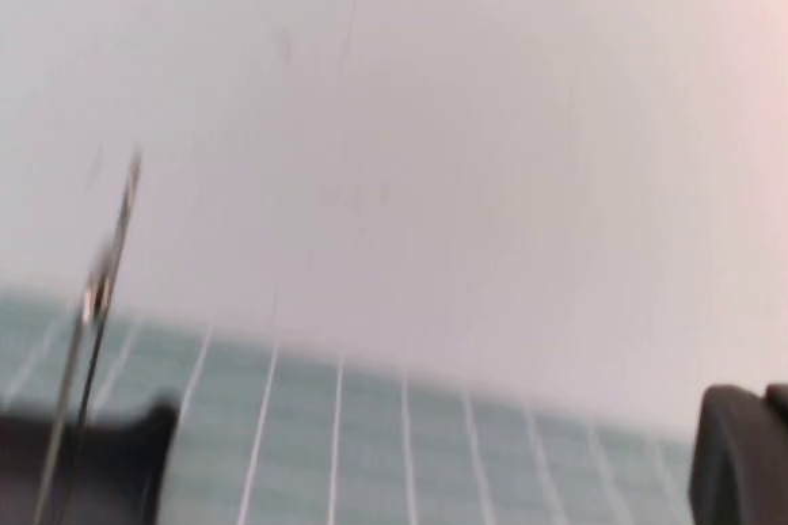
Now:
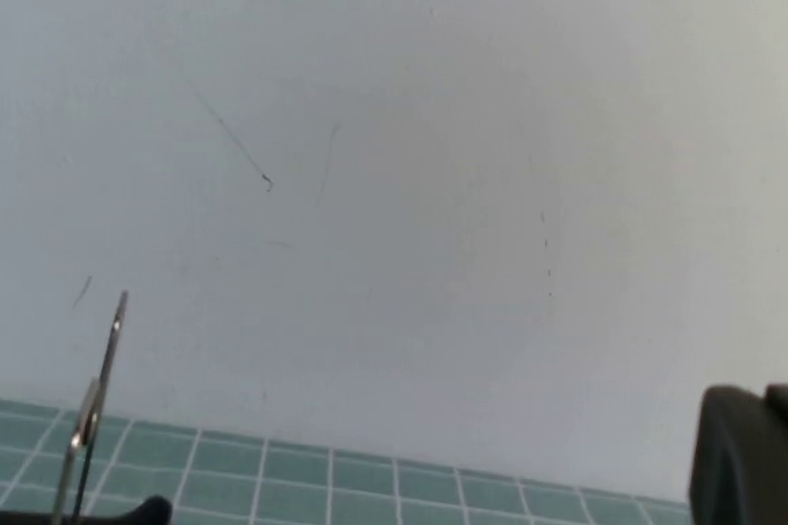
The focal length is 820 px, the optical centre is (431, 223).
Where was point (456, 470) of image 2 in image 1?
[465, 392]
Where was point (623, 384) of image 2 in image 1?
[640, 314]
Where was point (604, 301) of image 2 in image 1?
[626, 228]
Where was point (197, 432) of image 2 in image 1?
[205, 341]
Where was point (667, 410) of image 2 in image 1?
[683, 342]
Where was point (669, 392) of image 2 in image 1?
[686, 324]
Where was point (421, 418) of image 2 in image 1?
[432, 339]
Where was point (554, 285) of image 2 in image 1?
[575, 209]
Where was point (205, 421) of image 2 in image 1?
[214, 331]
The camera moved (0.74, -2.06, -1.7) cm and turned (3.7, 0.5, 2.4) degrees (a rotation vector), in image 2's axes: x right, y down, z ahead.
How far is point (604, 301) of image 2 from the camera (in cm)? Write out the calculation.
Match in image 1: (626, 228)
Lens distortion: small
With the camera's turn undone = (626, 228) rotated by (-3.7, -0.5, -2.4) degrees = (620, 273)
Shift in y = 273 − 301 = -28 px
Pixels from centre = 273 − 223 = 50 px
Depth = (focal length × move down − pixels from centre × move ahead) / shift = (820 × (-2.06) − 50 × (-1.7)) / (-28) = (-1689.2 − (-85)) / (-28) = -1604.2 / (-28) = 57.3 cm
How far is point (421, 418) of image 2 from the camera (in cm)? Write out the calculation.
Match in image 1: (432, 339)
Lens distortion: small
With the camera's turn undone = (432, 339) rotated by (-3.7, -0.5, -2.4) degrees = (431, 394)
Shift in y = 394 − 418 = -24 px
Pixels from centre = 394 − 223 = 171 px
Depth = (focal length × move down − pixels from centre × move ahead) / shift = (820 × (-2.06) − 171 × (-1.7)) / (-24) = (-1689.2 − (-290.7)) / (-24) = -1398.5 / (-24) = 58.3 cm
